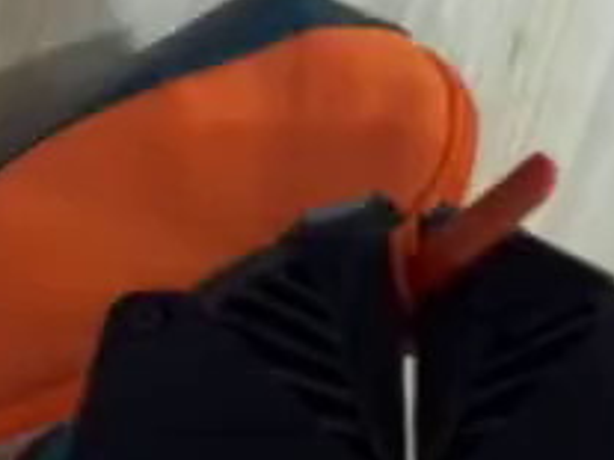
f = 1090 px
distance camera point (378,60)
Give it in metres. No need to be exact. 0.26 metres or so.
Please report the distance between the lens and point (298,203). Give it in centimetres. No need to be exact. Its depth is about 21 centimetres.
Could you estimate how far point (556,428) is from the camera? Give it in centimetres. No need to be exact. Point (556,428) sits about 15 centimetres away.
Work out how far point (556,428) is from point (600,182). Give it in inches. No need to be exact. Somewhere around 9 inches.
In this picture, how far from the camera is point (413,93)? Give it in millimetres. That's 247 millimetres.
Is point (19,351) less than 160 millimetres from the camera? Nope.
